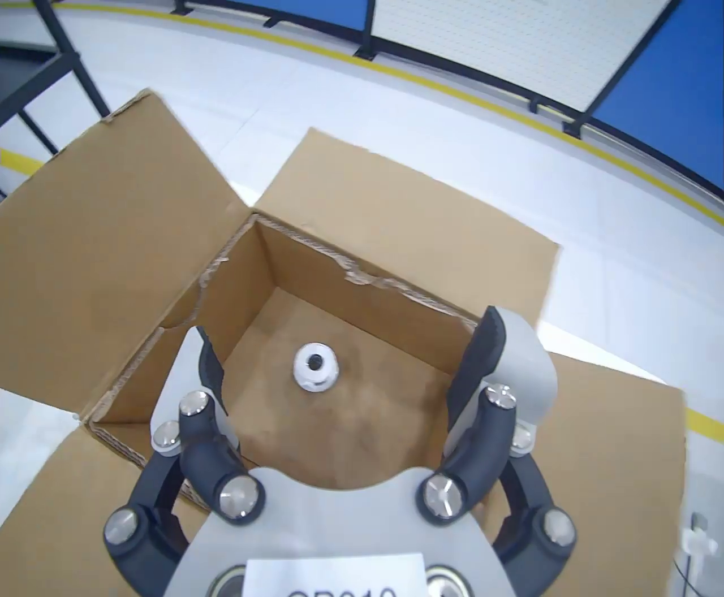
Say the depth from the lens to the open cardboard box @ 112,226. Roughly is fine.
19 cm
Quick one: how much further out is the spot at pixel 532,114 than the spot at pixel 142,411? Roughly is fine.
147 cm
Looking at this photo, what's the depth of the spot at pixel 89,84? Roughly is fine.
43 cm
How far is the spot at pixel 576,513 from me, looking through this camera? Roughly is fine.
19 cm
